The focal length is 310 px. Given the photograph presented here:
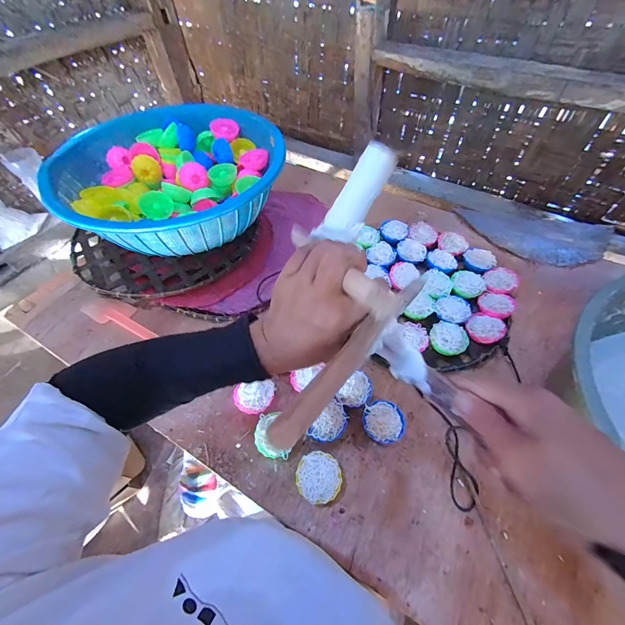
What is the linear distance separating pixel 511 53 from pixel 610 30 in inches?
5.97

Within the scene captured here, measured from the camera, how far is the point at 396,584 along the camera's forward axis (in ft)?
1.21

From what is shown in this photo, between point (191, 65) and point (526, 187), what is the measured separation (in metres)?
1.06

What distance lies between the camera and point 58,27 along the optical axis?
0.76 meters

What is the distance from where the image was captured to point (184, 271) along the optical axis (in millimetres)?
612

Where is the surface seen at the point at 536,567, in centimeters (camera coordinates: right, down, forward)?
(27.8, 31.7, 37.9)

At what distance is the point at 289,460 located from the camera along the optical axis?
444mm

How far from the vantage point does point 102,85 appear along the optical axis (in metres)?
0.88

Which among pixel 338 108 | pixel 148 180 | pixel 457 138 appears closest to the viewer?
pixel 148 180

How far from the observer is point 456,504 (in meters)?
0.42

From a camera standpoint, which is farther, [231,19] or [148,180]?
[231,19]

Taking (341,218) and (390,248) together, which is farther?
(390,248)

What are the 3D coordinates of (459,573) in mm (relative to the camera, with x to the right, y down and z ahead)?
(181, 321, 376)

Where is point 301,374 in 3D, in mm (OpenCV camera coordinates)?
(-17, 100, 490)

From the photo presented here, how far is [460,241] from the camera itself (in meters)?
0.64

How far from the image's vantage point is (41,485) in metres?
0.20

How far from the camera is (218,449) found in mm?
453

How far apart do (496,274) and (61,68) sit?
1161 millimetres

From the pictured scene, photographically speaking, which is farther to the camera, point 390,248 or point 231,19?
point 231,19

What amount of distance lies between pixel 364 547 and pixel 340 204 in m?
0.42

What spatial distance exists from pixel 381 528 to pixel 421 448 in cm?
12.3

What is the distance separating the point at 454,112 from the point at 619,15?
0.29 metres

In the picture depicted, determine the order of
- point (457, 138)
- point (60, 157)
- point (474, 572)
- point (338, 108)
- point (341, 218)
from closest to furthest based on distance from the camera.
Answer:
point (341, 218), point (474, 572), point (60, 157), point (457, 138), point (338, 108)
